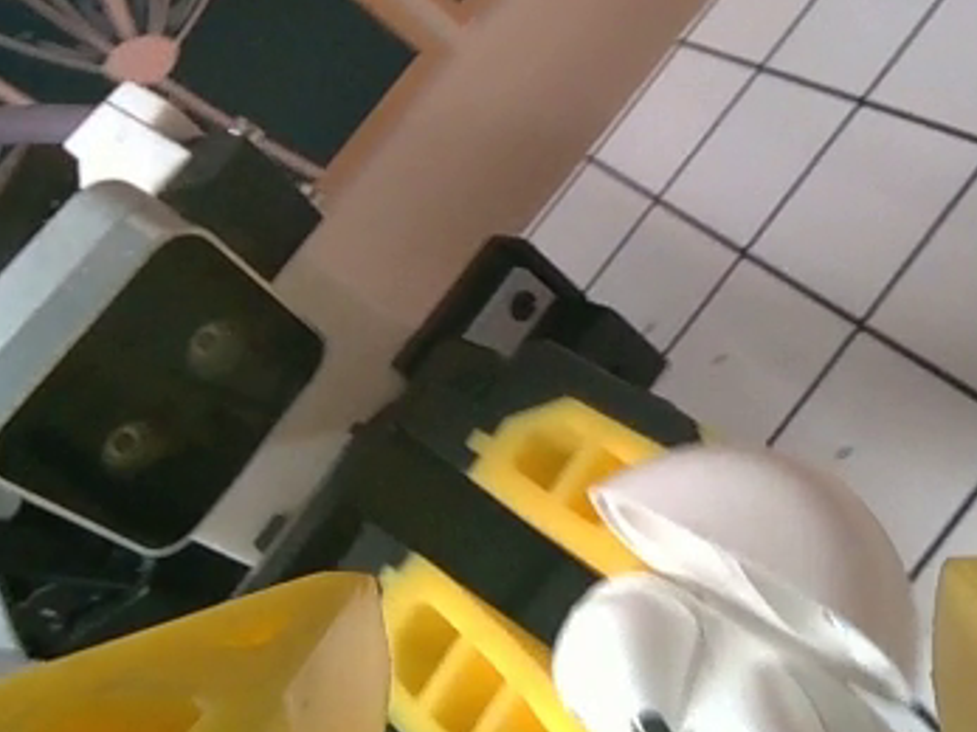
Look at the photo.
**Question:** Using clock directions with 12 straight ahead, is the lid nearer 9 o'clock or 3 o'clock for someone in front of the camera facing it?
**Answer:** 9 o'clock

**Question:** Which way, left or right, should the lid be pushed, as seen from the camera, to bring it to the middle of the picture?
**Answer:** left

**Question:** If x were measured leftward from the right edge, which of the charging case located at (739, 665) and the image centre would have the higher x, the object or the centre?
**Answer:** the centre

